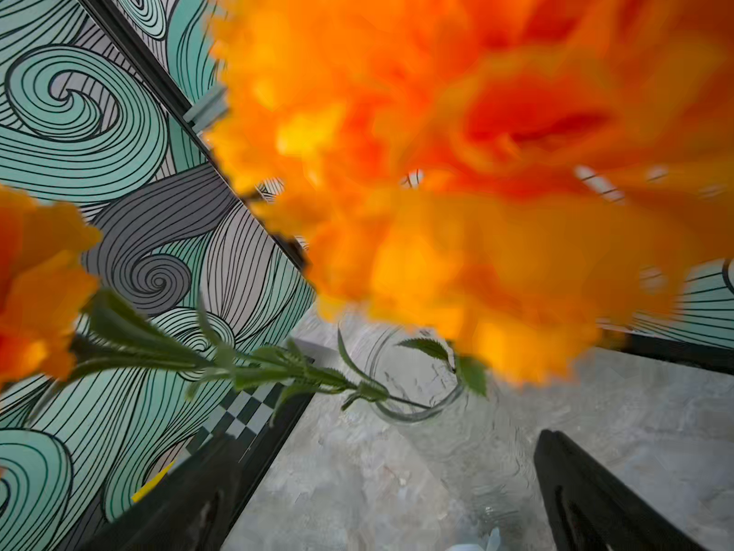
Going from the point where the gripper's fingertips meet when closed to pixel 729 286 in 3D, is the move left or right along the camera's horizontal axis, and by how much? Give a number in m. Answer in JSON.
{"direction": "right", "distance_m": 0.311}

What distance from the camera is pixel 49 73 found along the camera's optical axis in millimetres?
478

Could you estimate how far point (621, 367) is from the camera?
0.294 meters

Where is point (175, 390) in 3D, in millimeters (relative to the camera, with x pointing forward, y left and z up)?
(616, 366, -207)

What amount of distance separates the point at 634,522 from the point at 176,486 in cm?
10.1

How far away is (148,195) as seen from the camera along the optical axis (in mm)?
567

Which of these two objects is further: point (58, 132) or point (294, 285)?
point (294, 285)

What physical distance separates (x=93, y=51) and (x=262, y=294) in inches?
18.42

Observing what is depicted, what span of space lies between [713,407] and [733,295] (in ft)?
0.308

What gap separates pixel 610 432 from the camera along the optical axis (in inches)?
10.50

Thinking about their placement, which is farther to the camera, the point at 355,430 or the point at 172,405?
the point at 172,405

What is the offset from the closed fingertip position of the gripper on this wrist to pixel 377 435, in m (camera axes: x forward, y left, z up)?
(0.291, -0.009, -0.136)

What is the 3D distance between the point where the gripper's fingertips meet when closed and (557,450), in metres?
0.050

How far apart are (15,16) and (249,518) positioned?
0.712 meters

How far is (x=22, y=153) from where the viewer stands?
46.6 cm

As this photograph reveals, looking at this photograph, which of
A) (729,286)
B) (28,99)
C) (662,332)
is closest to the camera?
(729,286)

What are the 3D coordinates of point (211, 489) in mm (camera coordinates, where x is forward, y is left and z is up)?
(88, 43, -55)

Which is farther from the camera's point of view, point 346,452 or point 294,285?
point 294,285

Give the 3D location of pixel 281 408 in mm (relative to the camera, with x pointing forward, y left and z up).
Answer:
(487, 130, -191)

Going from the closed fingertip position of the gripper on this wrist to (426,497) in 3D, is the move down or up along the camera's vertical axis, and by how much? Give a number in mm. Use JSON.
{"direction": "down", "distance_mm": 160}

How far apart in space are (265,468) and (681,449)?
461 mm

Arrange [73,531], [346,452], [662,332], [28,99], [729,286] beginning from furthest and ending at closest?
[73,531]
[28,99]
[346,452]
[662,332]
[729,286]

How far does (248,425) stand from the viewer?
48.6 cm

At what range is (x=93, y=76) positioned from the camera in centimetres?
51.0

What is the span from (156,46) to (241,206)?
27.2cm

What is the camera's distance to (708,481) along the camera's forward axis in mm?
218

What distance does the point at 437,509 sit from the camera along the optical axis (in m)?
0.301
